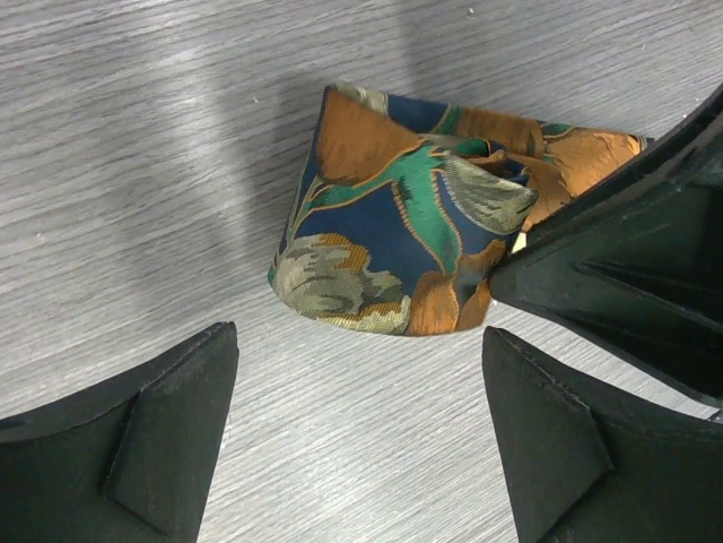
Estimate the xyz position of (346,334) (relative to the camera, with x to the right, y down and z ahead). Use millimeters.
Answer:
(-6, 27, 213)

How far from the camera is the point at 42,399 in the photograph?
6.75 inches

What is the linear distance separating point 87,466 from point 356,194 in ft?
0.321

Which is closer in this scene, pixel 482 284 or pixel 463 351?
pixel 482 284

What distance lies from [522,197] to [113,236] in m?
0.135

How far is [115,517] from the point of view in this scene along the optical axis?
77 millimetres

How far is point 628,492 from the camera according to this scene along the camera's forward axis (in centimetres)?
6.6

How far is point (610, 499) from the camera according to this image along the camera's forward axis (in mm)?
71

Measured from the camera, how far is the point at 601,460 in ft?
0.240

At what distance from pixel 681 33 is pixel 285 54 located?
0.679 feet

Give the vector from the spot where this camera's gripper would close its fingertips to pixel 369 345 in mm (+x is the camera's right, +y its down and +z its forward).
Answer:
(5, 14, 70)

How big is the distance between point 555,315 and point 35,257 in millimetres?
173

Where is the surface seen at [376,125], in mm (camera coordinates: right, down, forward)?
(5, -43, 144)

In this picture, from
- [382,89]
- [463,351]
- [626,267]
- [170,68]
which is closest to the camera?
[626,267]

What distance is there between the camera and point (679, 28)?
0.243 meters

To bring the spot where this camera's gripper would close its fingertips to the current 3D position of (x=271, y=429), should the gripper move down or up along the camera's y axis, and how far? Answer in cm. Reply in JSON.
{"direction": "down", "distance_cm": 4.9}

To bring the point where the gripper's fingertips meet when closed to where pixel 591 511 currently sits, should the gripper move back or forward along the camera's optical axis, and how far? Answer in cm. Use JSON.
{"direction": "back", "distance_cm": 7.2}

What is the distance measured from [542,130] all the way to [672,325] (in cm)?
11.3

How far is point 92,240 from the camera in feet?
0.539

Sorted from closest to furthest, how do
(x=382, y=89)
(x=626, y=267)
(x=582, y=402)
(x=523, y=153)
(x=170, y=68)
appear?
1. (x=582, y=402)
2. (x=626, y=267)
3. (x=170, y=68)
4. (x=382, y=89)
5. (x=523, y=153)

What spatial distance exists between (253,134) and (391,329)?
0.284 ft

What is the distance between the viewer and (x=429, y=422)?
0.246 metres

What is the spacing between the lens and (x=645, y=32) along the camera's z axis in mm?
235

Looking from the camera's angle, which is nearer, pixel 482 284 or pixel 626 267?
pixel 626 267

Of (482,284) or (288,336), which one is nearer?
(482,284)

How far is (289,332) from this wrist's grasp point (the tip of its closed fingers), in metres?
0.061

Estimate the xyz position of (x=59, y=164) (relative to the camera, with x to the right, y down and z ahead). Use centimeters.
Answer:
(-9.6, -3.4, 15.5)
